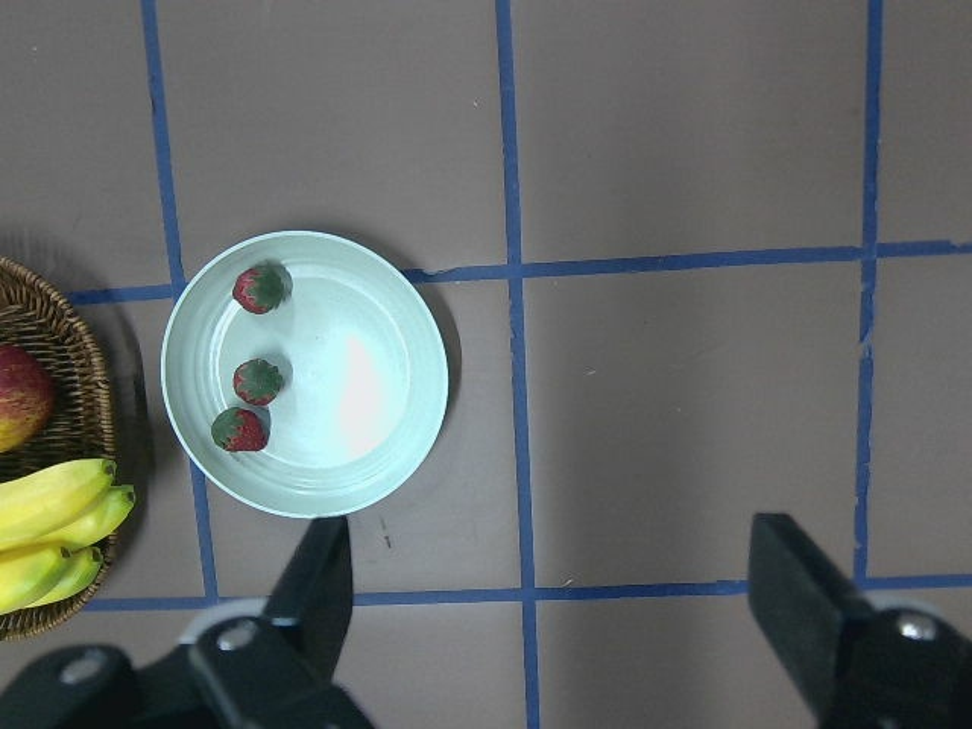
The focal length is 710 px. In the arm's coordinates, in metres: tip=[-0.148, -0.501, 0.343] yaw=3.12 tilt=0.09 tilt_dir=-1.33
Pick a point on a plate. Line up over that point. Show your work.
Plate: pixel (389, 394)
Spot straight below the gripper: (538, 360)
Offset right in the image ≈ -0.105 m
Offset up in the image ≈ -0.021 m
Image right, in the arm's axes = (cos(yaw), sin(yaw)) = (cos(3.12), sin(3.12)) = (-1.000, 0.022)
Image up, in the arm's axes = (-sin(yaw), cos(yaw)) = (-0.022, -1.000)
Move = offset right · image right + offset up · image up = -0.105 · (-1.000, 0.022) + (-0.021) · (-0.022, -1.000) = (0.105, 0.019) m
New position = tip + move = (-0.148, -0.501) + (0.105, 0.019) = (-0.043, -0.482) m
Length of the move = √(0.105² + 0.019²) = 0.107 m
Lined up before the move (within 0.02 m)? 0.107 ≥ 0.02, so no
